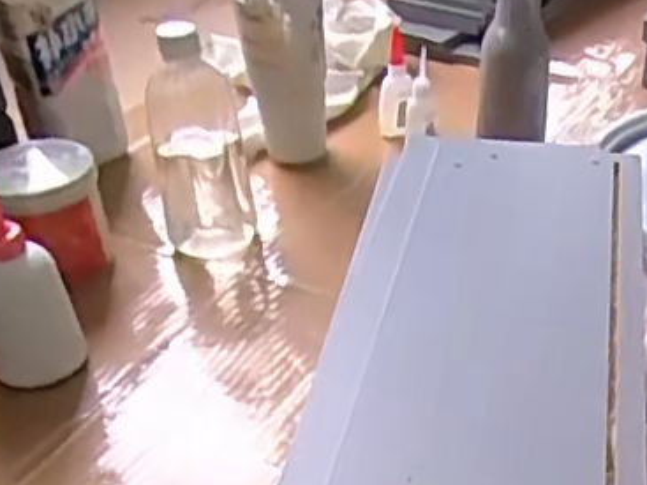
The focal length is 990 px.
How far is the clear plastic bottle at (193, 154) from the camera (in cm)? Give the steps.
Endpoints: (176, 20), (217, 259)
True size ≈ 19.2 cm
Apparent size = sqrt((217 - 176)^2 + (259 - 20)^2) = 242 px
Distance from the camera = focal length * true size / apparent size = 990 * 19.2 / 242 = 78.5 cm
